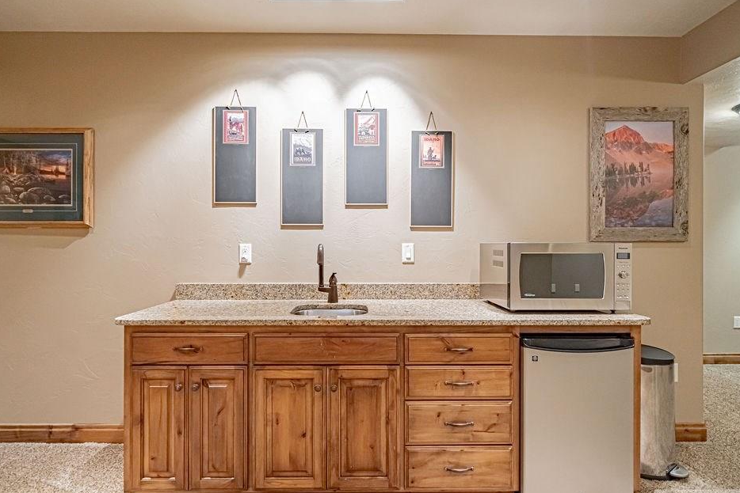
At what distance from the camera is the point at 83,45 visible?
2.69 metres

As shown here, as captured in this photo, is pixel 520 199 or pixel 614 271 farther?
pixel 520 199

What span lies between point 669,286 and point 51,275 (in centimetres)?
384

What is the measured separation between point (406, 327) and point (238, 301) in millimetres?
1121

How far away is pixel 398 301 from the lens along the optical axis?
2646mm

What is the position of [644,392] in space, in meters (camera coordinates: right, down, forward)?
(1.45, 0.77, 2.33)

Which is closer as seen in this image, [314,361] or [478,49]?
[314,361]

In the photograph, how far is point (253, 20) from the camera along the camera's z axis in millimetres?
2564

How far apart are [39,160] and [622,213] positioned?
11.8 ft

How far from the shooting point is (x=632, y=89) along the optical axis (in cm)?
278

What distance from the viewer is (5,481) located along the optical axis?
2212 millimetres

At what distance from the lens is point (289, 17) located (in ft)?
8.31

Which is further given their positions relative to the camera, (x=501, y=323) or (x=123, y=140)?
(x=123, y=140)

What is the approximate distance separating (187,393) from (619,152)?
9.20 feet

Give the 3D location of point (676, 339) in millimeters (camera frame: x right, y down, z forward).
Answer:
(1927, 590, 2786)

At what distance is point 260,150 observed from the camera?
2701 mm

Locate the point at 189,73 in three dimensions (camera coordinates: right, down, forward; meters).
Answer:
(-1.11, -1.06, 2.70)

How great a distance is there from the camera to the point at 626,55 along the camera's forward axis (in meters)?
2.78

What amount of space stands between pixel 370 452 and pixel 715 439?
233cm

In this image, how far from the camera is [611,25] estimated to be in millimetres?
2652

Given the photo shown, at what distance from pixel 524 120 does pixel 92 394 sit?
3157mm
